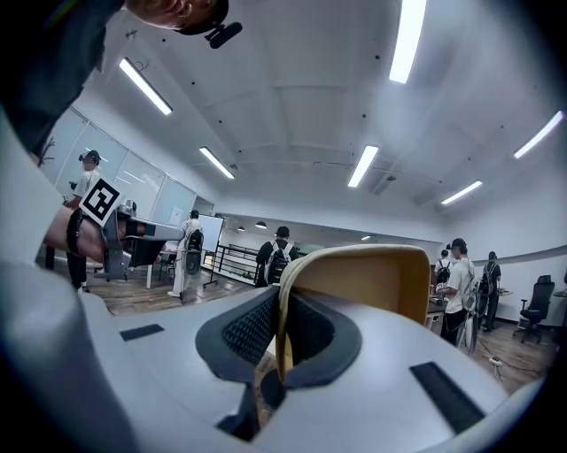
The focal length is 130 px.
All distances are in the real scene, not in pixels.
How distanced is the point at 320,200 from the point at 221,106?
11.898 ft

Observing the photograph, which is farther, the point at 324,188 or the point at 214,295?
the point at 324,188

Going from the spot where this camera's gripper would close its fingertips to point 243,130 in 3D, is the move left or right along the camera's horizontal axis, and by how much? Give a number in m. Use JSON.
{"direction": "left", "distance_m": 1.024}

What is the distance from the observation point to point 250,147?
3413 mm

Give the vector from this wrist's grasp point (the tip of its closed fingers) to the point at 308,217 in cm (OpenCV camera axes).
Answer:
(74.6, -27.9, 396.2)

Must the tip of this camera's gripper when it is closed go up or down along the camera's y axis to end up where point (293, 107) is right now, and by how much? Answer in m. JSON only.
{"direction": "up", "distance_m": 2.327}

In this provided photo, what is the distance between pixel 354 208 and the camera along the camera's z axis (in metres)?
3.881

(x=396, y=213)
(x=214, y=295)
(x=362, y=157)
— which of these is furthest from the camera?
(x=396, y=213)

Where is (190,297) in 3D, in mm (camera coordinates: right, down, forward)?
(-1840, 1427, 2095)

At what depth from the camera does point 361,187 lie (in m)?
3.905

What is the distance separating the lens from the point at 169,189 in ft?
9.443

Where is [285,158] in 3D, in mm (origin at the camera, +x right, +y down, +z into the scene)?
(30, -1931, 3694)

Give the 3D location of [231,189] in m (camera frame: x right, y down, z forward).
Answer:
(-2.019, -1.327, 4.821)

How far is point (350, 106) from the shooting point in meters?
1.790

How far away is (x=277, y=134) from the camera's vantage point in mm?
2887

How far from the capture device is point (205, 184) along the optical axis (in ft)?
13.469

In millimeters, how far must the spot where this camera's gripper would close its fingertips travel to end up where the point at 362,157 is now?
2477

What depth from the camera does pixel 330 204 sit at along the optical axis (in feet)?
13.271

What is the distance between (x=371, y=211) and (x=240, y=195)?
4.470 meters

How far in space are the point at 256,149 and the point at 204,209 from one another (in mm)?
3064

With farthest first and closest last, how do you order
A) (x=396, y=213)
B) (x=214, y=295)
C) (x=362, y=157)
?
(x=396, y=213)
(x=214, y=295)
(x=362, y=157)

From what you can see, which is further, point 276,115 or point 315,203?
point 315,203

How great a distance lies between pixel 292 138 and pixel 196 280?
4393mm

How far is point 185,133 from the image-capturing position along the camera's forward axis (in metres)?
2.785

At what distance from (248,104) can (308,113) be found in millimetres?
1236

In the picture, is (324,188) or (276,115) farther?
(324,188)

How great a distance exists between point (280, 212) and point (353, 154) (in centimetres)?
266.7
